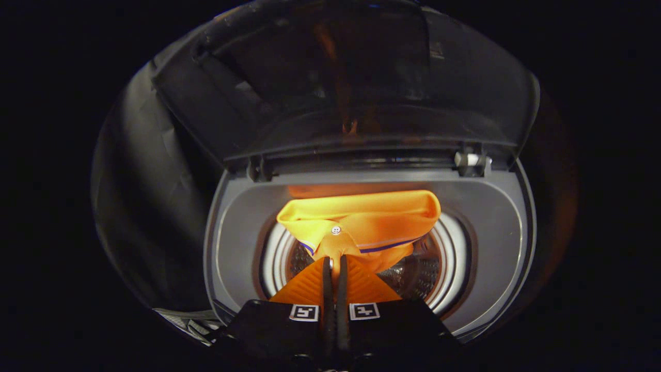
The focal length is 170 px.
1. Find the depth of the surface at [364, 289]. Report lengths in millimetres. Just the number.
88
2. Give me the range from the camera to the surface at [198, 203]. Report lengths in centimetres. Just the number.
48
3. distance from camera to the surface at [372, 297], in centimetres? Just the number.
8
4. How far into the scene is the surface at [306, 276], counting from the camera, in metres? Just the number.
0.11
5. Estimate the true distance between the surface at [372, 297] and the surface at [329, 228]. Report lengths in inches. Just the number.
4
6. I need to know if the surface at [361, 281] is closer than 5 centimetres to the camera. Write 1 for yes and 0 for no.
0
